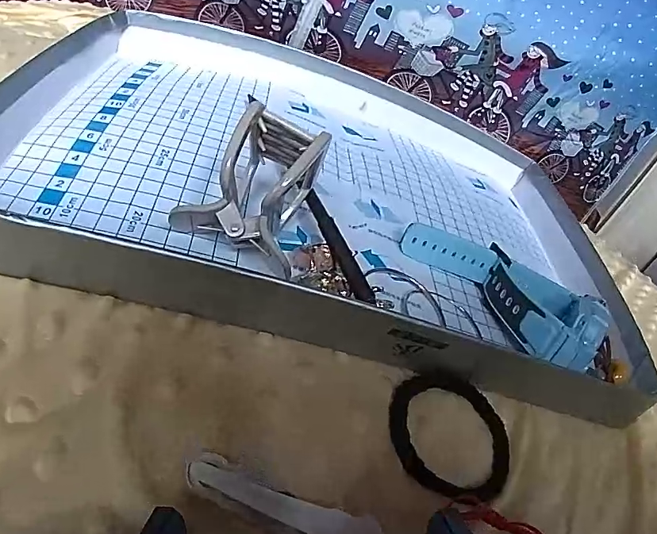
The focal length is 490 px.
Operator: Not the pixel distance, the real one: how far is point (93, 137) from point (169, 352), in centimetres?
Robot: Straight line: 13.4 cm.
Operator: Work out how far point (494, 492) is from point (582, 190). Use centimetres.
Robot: roughly 108.2 cm
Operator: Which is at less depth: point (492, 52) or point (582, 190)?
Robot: Point (492, 52) is nearer the lens.
